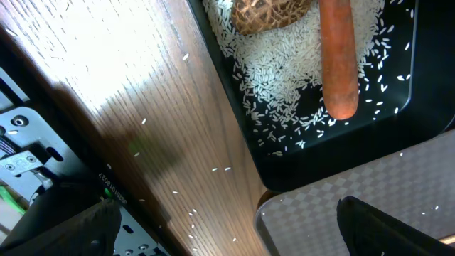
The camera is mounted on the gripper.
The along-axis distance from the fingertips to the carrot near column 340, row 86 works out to 11 cm.
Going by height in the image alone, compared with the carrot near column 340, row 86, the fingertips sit lower.
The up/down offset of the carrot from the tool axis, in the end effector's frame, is 2 cm up.
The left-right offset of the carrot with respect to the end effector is 9 cm right.
